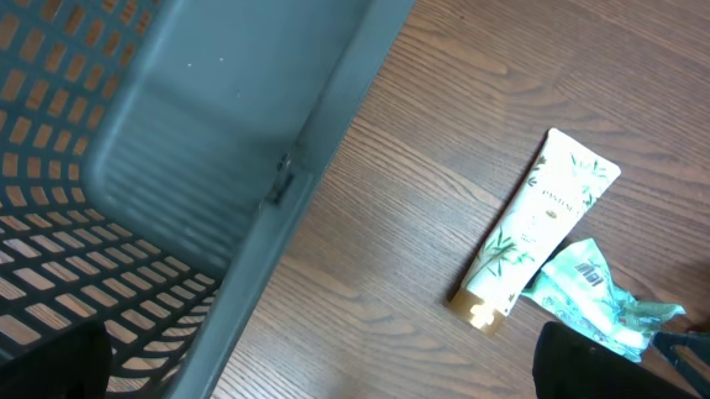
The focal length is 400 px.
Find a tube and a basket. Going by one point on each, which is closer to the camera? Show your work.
Tube: pixel (571, 176), depth ≈ 39.0 cm
Basket: pixel (140, 101), depth ≈ 46.3 cm
Depths: 39.0 < 46.3
Closer to the camera: tube
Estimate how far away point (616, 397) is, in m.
0.068
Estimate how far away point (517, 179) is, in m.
0.414
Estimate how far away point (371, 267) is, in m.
0.429
